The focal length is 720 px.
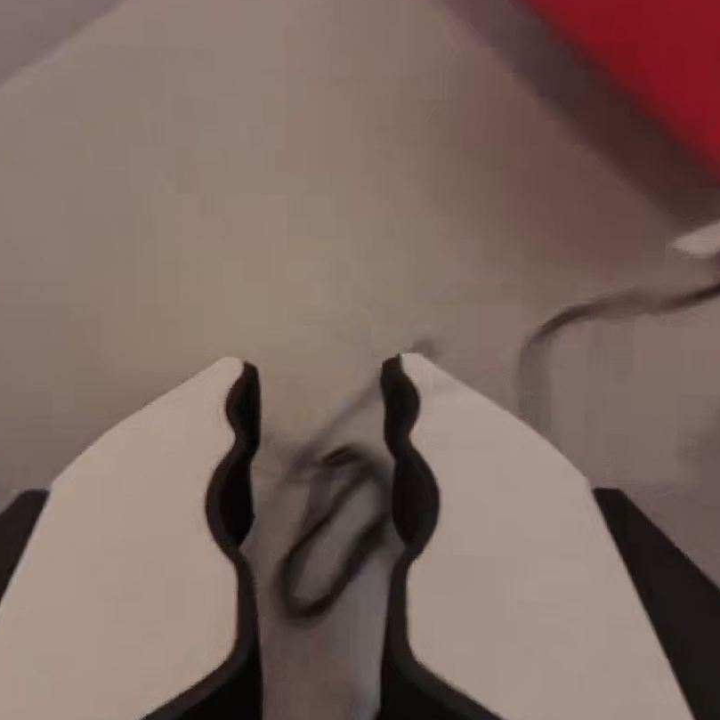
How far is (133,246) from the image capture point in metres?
0.316

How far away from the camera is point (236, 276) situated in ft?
1.041

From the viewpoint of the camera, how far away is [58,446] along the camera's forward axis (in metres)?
0.280

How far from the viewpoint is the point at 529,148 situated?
1.183 ft

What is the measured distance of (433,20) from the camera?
1.246 ft

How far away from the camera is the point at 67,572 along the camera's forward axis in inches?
3.08

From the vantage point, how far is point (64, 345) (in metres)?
0.296

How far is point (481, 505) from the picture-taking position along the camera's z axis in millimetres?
91

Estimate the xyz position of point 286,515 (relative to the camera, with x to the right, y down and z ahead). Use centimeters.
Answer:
(-3.0, 6.4, 28.3)

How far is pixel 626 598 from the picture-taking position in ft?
0.253
